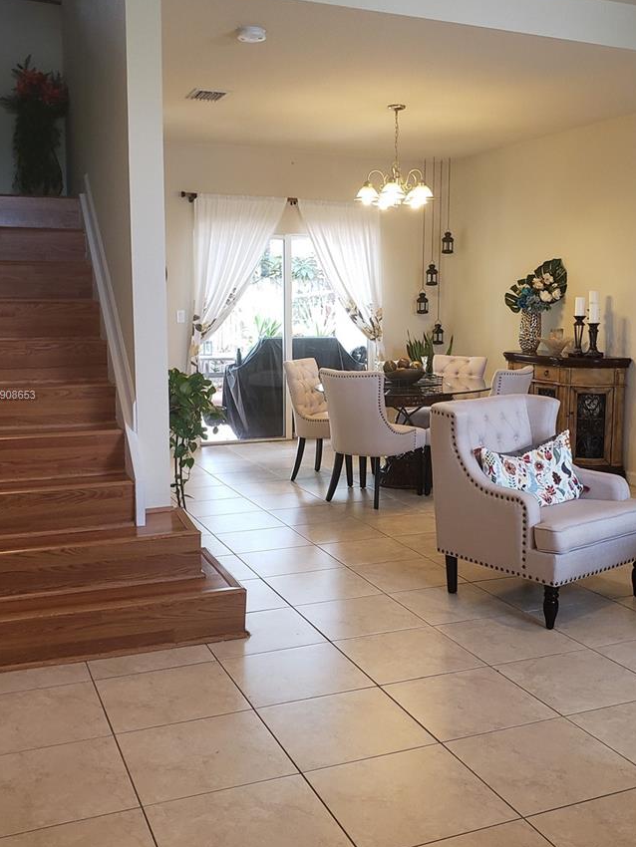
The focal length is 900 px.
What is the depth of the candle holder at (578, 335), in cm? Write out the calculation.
Endpoints: (579, 315), (578, 354)
Real span ≈ 31.6 cm
Span in the image = √((579 − 578)² + (354 − 315)²) = 39 px
Depth = focal length × real span / span in the image = 900 × 31.6 / 39 = 729.2 cm
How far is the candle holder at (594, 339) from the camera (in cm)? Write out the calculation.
Endpoints: (591, 322), (595, 357)
Real span ≈ 27.8 cm
Span in the image = √((595 − 591)² + (357 − 322)²) = 35 px
Depth = focal length × real span / span in the image = 900 × 27.8 / 35 = 714.9 cm
